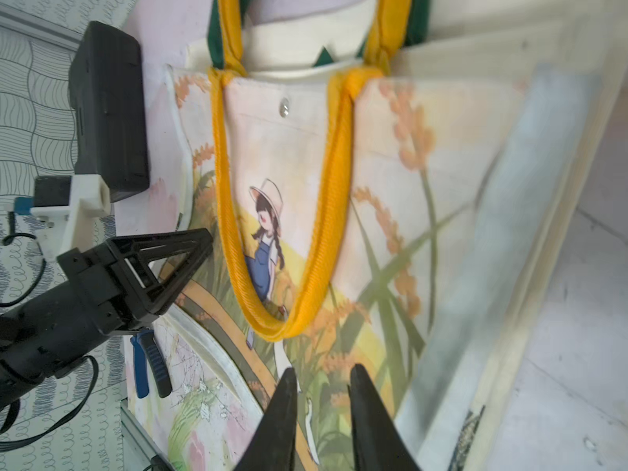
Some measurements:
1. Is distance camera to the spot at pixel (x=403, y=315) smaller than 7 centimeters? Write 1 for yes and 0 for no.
0
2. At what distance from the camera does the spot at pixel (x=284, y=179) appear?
Maybe 18.3 centimeters.
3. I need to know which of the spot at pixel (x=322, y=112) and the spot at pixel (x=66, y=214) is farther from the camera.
That would be the spot at pixel (x=66, y=214).
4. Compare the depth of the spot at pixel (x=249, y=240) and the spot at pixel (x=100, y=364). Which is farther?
It's the spot at pixel (x=100, y=364).
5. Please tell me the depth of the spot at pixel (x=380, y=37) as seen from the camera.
I'd say 11.7 centimeters.
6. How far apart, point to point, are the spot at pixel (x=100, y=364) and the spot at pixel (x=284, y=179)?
Somewhere around 66.5 centimeters.
